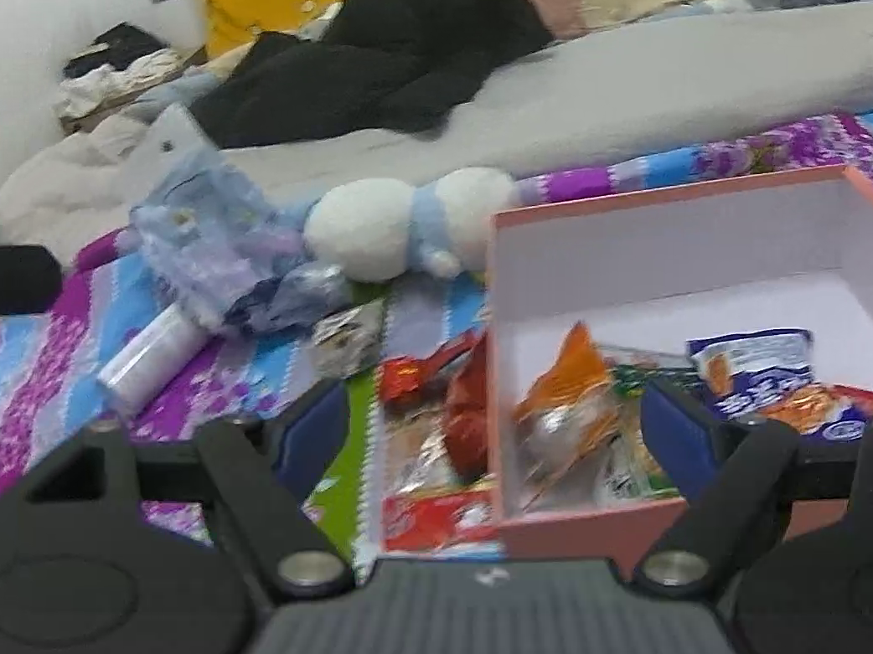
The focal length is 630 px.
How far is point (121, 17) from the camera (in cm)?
190.0
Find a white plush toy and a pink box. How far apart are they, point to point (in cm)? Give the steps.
White plush toy: at (380, 227), depth ≈ 61.0 cm
Pink box: at (813, 249), depth ≈ 55.2 cm
Offset in the image plane ≈ 42.3 cm
Depth offset = 61.0 - 55.2 = 5.8 cm
Straight-line distance = sqrt(offset in the image plane^2 + depth offset^2) = sqrt(42.3^2 + 5.8^2) = 42.7 cm
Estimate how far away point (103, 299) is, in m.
0.68
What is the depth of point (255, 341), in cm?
61.7
